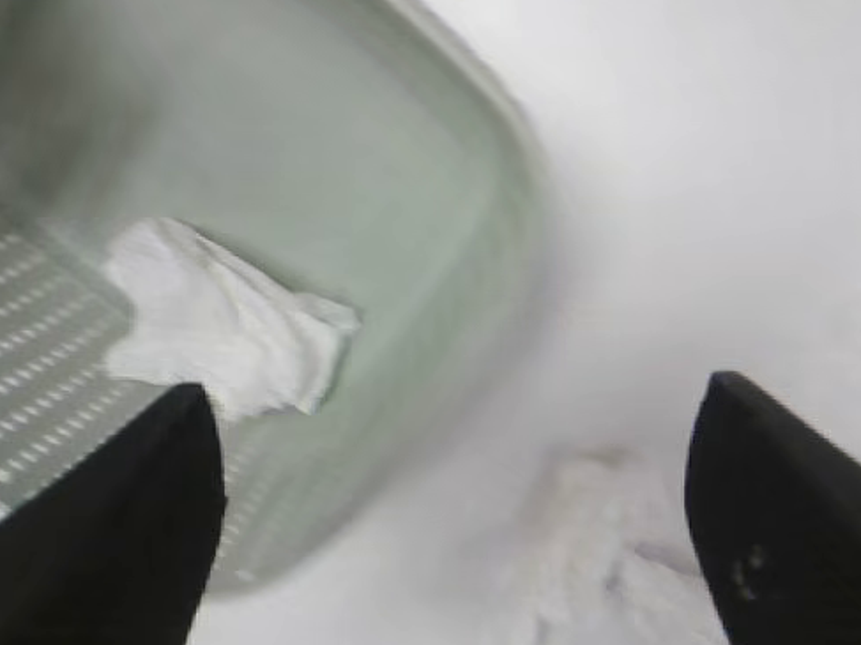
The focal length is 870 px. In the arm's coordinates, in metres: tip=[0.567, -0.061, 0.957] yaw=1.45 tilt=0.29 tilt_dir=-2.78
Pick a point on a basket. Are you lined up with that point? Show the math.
Basket: pixel (483, 179)
Where the gripper would land: (520, 260)
Error right in the picture ≈ -0.012 m
Error up in the picture ≈ 0.027 m
Picture right, in the arm's axes = (cos(yaw), sin(yaw)) = (cos(1.45), sin(1.45)) = (0.121, 0.993)
Picture up, in the arm's axes = (-sin(yaw), cos(yaw)) = (-0.993, 0.121)
Move = error right × picture right + error up × picture up = -0.012 × (0.121, 0.993) + 0.027 × (-0.993, 0.121) = (-0.028, -0.009) m
New position = tip + move = (0.567, -0.061) + (-0.028, -0.009) = (0.539, -0.070) m
Length of the move = √((-0.028)² + (-0.009)²) = 0.029 m
Lined up (within 0.02 m)? 0.029 ≥ 0.02, so no
